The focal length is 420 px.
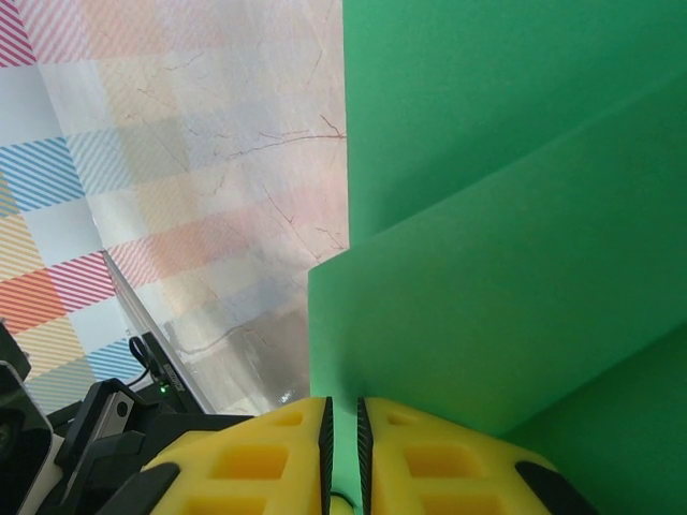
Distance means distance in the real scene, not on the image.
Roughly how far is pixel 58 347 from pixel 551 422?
765mm

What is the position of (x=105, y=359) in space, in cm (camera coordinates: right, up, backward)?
(-40.0, -17.4, -72.0)

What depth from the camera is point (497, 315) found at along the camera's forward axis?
0.066 m

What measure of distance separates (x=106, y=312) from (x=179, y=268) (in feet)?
1.690

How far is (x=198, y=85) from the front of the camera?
146 mm

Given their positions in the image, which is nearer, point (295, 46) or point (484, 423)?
point (484, 423)

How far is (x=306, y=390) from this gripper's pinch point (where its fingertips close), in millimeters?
77

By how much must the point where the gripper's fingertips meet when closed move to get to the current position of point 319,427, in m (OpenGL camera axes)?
(-0.005, 0.005, 0.018)

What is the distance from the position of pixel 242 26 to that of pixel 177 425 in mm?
131

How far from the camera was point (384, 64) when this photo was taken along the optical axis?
75 millimetres

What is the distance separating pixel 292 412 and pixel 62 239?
0.653m

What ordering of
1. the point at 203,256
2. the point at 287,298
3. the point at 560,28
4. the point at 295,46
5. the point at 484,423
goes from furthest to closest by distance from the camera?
the point at 203,256
the point at 287,298
the point at 295,46
the point at 484,423
the point at 560,28

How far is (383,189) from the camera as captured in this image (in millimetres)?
87

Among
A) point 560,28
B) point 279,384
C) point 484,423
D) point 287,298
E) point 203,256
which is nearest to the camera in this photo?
point 560,28

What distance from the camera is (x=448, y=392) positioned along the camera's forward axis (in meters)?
0.077

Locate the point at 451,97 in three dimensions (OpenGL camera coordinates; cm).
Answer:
(1.8, 2.7, -6.9)

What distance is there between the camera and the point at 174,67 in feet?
0.517

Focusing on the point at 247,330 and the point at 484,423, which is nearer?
the point at 484,423

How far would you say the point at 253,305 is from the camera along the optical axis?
18.0 centimetres

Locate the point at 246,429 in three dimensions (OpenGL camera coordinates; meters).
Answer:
(-0.016, -0.030, -0.074)

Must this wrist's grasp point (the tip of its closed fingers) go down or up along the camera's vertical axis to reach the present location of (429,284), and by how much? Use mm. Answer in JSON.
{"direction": "up", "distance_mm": 31}

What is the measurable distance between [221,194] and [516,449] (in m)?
0.136

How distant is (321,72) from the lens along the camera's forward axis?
0.092 meters

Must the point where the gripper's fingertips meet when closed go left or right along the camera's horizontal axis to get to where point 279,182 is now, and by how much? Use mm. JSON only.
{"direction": "left", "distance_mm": 19}

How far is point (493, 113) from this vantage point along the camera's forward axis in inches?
2.51

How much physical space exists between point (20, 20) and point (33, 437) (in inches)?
21.65

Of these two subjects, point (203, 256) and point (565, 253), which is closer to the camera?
point (565, 253)
